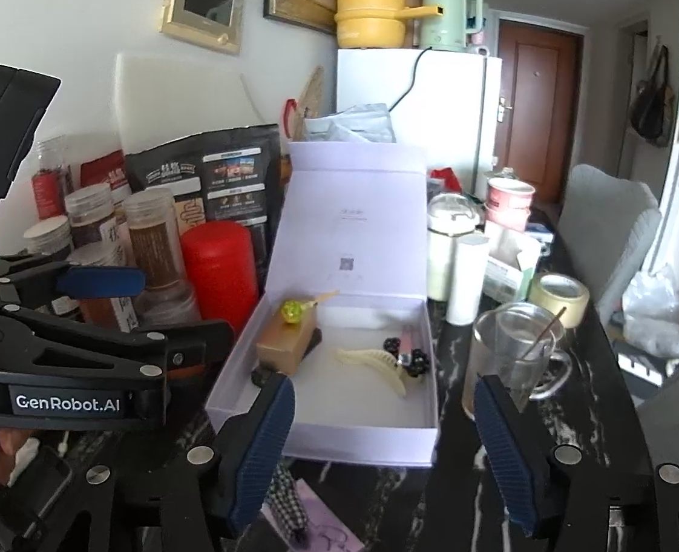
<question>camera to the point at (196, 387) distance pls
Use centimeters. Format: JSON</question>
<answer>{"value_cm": 43.0}</answer>
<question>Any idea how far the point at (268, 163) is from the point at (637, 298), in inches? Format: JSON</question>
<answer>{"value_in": 76.9}</answer>
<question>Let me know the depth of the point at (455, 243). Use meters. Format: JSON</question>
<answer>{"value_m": 0.530}</answer>
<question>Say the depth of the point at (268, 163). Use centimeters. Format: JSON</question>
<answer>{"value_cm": 53.2}</answer>
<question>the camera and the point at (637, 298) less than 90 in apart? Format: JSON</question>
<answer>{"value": true}</answer>
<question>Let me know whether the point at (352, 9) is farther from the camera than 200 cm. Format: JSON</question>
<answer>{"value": false}</answer>
